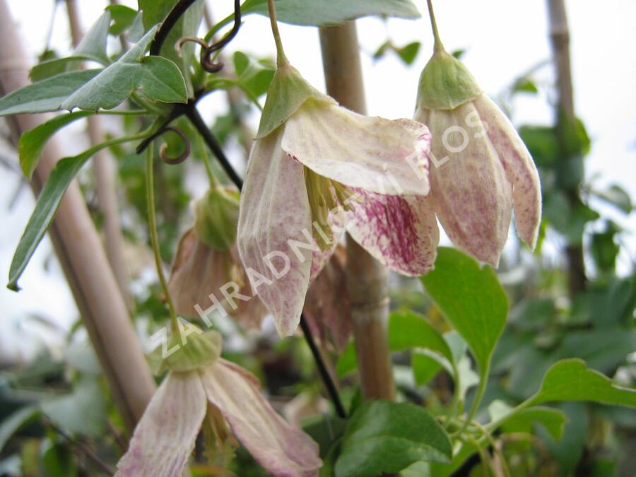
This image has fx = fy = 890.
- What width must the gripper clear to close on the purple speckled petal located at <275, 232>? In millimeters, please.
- 14 mm.
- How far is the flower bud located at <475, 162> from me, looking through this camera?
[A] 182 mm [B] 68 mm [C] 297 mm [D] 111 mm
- A
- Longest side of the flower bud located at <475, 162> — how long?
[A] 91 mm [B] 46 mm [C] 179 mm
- B
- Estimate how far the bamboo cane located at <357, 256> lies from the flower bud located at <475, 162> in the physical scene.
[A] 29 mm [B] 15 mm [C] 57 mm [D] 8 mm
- C
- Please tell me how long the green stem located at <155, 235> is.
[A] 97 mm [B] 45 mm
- B
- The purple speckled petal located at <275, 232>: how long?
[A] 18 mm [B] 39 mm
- B
